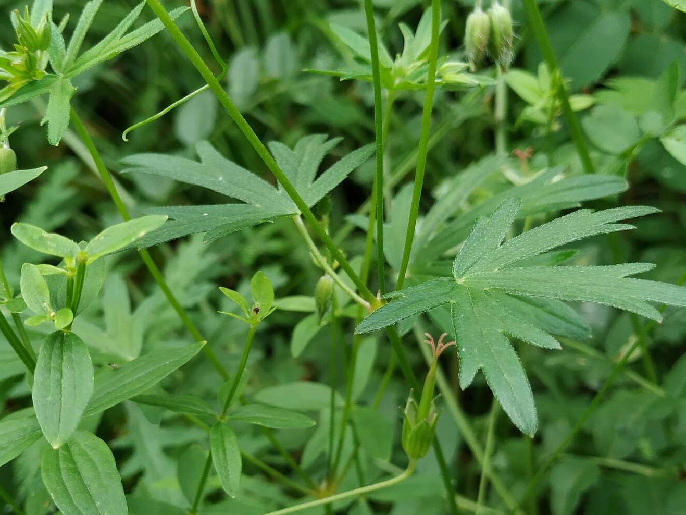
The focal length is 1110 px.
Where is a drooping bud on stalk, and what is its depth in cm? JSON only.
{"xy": [424, 408], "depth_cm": 24.8}
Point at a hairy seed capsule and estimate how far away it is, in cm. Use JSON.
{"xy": [500, 35], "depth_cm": 23.9}
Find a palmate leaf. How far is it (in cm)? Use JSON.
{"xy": [522, 278], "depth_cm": 22.7}
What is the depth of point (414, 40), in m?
0.259
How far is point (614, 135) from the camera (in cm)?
30.5
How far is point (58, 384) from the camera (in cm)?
21.3
